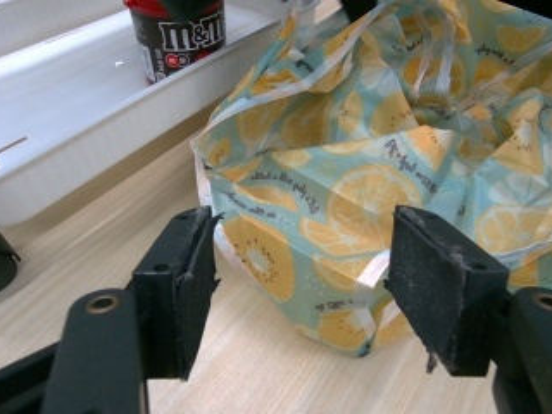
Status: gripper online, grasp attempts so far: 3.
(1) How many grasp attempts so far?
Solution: 3 attempts
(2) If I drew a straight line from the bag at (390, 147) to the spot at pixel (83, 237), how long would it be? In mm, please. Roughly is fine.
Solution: Straight line: 198mm.
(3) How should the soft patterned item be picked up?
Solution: Pinch a raised fold or edge gently and lift slowly so it doesn't slip or tear.
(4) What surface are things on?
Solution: A light wood-grain surface
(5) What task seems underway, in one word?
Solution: Grasping
